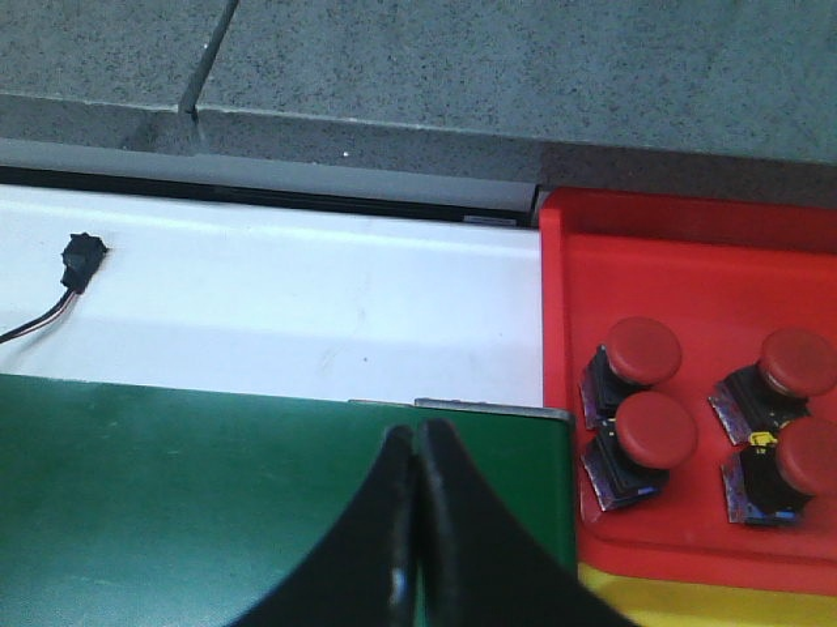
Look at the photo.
Measured across, the red cap @ (655, 430) comes to four centimetres.
The camera sees the red tray @ (727, 273) at a depth of forty-four centimetres.
